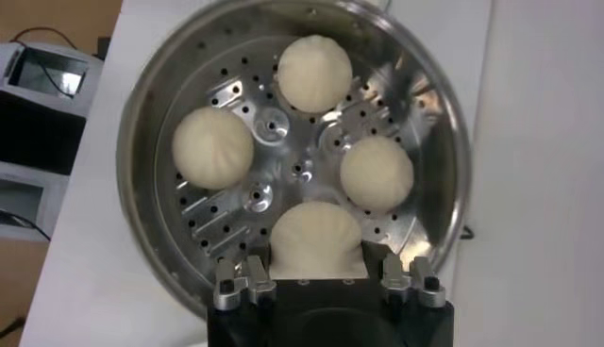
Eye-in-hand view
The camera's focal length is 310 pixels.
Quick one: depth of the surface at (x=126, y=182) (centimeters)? 23.0
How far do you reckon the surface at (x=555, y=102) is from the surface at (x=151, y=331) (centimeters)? 75.1
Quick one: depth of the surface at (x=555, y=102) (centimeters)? 54.7
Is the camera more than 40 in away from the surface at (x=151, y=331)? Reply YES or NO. NO.
